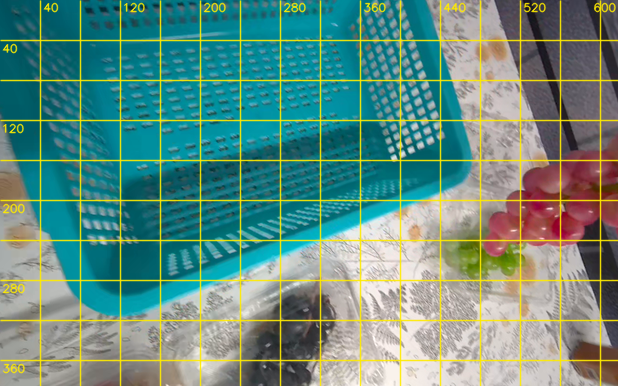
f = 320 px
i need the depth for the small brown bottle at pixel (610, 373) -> Roughly 41.9 centimeters
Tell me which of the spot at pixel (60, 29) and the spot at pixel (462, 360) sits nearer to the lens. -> The spot at pixel (60, 29)
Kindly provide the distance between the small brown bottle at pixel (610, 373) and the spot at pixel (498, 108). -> Roughly 40.3 centimeters
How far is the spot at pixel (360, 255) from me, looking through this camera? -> Roughly 38.0 centimeters
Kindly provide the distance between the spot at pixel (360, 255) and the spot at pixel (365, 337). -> Roughly 8.9 centimeters
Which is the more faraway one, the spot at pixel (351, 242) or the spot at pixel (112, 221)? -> The spot at pixel (351, 242)
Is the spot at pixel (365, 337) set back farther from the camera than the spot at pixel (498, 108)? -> Nope
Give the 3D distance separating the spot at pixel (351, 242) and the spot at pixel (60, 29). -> Roughly 32.3 centimeters
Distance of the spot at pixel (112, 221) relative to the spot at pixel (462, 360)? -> Roughly 42.5 centimeters
